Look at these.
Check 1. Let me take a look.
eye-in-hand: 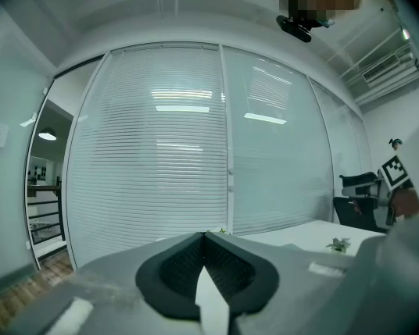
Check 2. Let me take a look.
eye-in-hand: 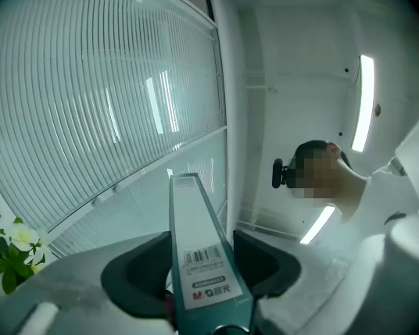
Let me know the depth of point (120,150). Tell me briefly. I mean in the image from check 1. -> Approximately 56.9 cm.
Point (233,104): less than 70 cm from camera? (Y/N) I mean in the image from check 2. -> N
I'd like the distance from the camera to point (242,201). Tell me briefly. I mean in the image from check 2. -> That's 262.9 cm.
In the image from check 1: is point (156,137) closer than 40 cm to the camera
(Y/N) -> N
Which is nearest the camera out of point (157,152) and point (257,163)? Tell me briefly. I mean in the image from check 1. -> Point (157,152) is closest.
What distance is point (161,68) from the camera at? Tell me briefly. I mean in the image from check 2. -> Close to 47.3 cm.
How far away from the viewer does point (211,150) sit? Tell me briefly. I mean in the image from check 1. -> Depth: 66.3 cm.
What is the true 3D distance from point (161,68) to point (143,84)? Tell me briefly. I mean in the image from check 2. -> It comes to 15.3 cm.
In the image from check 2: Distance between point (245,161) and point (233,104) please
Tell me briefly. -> Around 119.6 cm, point to point.
